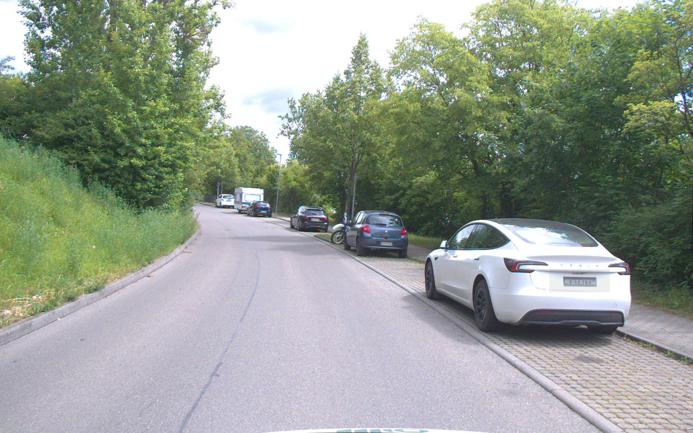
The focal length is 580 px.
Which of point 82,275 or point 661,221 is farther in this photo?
point 661,221

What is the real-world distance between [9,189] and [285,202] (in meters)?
48.8

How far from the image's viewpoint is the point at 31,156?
17928 mm

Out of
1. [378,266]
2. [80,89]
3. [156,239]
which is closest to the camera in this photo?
[156,239]

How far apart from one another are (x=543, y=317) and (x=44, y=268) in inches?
312

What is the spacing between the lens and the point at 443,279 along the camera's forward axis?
9972 millimetres

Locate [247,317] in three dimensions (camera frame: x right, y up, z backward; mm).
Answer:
(-1519, -1446, -8473)

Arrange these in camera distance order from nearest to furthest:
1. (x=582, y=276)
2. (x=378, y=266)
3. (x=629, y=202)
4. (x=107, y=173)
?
1. (x=582, y=276)
2. (x=629, y=202)
3. (x=378, y=266)
4. (x=107, y=173)

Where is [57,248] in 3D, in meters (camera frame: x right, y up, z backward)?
(-5.81, -0.67, -11.48)

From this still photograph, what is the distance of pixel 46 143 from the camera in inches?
864

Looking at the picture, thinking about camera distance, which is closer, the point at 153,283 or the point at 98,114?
the point at 153,283

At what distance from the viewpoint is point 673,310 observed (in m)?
9.56

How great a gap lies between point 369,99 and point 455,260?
19394mm

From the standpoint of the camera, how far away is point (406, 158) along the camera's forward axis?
80.4ft

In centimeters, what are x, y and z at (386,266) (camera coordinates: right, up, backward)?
(94, -140, -1599)

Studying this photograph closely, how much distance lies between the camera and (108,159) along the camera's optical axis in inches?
801

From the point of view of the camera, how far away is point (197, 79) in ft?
75.3

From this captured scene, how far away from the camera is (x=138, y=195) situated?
826 inches

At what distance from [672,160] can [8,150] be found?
1732 centimetres

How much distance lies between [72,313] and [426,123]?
14.6m

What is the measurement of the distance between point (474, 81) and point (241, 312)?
12.2m

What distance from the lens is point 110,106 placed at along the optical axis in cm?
2221

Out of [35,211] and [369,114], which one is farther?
[369,114]
